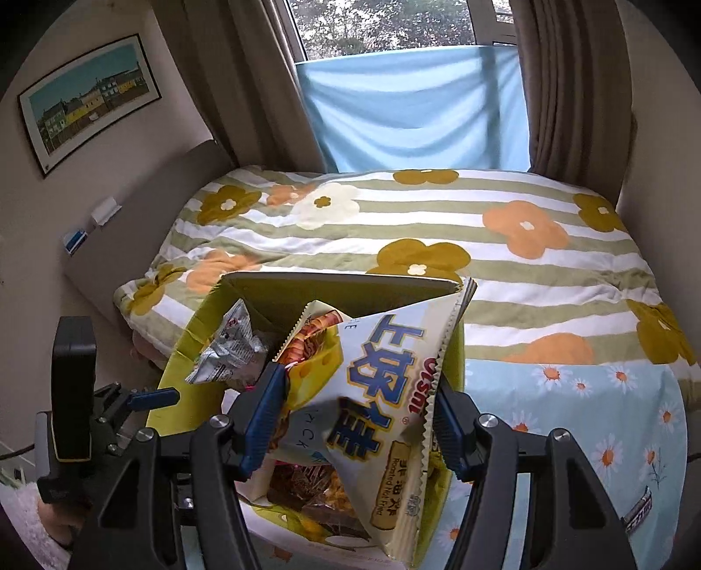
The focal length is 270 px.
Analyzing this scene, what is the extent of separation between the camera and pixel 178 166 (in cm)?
104.3

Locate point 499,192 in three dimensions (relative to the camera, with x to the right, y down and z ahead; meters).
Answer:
(0.537, -0.386, 0.807)

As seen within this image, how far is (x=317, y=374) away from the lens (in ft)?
0.35

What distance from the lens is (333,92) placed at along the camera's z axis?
1.06 metres

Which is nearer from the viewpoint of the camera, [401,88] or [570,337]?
[570,337]

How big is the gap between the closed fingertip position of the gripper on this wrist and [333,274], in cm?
16.5

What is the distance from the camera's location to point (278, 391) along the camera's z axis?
101mm

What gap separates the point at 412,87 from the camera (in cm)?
94.4

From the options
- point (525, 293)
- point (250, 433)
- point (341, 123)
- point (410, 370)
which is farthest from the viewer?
point (341, 123)

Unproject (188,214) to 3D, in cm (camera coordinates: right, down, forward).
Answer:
(-75.6, -39.6, 104.0)

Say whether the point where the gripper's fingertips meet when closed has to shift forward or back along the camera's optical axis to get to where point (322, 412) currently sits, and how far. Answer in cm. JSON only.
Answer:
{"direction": "back", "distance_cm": 3.3}

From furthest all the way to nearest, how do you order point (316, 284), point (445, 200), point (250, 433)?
1. point (445, 200)
2. point (316, 284)
3. point (250, 433)

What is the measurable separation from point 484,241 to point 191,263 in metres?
0.98

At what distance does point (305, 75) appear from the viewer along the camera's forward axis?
99.7 cm

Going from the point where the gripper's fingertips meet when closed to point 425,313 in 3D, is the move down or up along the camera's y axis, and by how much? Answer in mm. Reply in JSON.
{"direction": "up", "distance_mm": 31}

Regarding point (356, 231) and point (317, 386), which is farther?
point (356, 231)

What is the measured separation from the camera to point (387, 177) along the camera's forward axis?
3.338 feet

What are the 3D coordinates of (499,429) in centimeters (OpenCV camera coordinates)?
(4.5, 4.0, 6.6)

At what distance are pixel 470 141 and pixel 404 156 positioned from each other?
14.15 inches

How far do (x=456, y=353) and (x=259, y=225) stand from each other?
0.96 metres

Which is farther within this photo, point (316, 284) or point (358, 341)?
point (316, 284)

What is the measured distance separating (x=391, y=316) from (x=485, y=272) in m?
0.62

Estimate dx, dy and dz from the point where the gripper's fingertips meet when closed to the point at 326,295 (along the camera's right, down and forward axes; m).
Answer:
(-0.028, -0.041, 0.170)

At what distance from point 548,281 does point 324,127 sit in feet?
4.22

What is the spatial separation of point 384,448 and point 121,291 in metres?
1.19

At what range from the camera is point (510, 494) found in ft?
0.14

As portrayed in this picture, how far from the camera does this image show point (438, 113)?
1.01 meters
